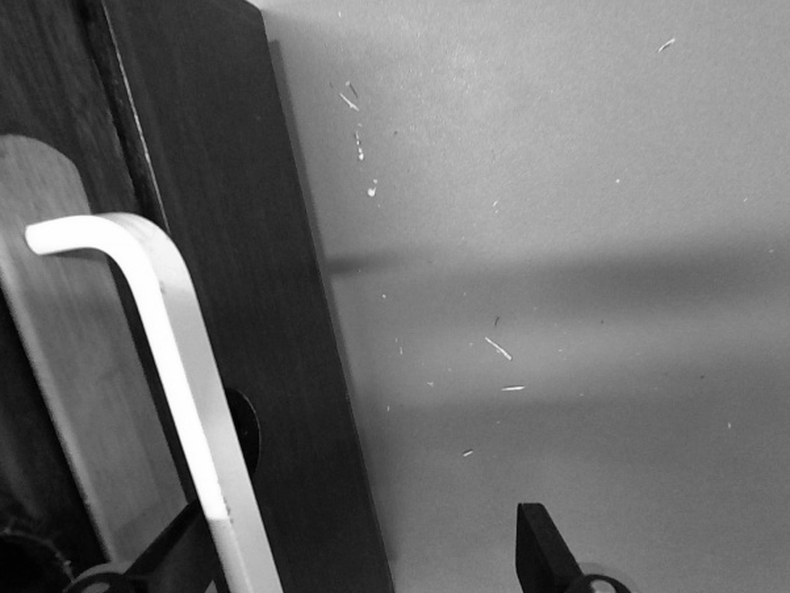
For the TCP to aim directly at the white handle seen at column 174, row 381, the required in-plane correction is 4 cm left and 5 cm up.
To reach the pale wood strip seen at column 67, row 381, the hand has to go left.
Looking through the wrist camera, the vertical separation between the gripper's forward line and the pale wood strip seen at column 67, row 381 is 5 cm up.
